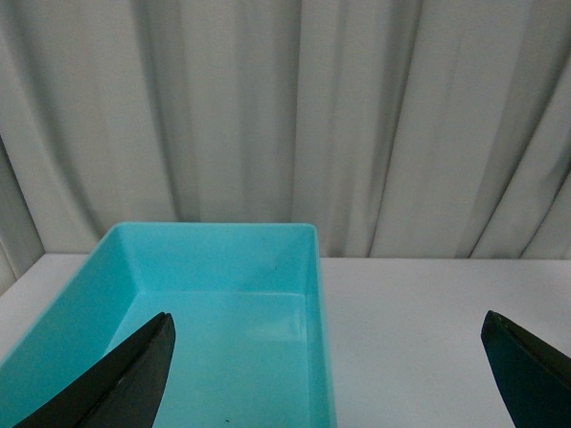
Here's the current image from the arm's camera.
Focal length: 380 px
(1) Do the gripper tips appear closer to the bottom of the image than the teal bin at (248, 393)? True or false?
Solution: False.
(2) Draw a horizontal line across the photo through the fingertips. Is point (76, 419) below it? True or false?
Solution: True.
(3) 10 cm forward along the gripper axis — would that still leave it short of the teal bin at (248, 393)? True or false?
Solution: True
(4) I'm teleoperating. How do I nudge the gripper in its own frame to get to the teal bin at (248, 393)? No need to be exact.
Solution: It's 0.05 m to the left, 0.25 m down and 0.17 m forward.
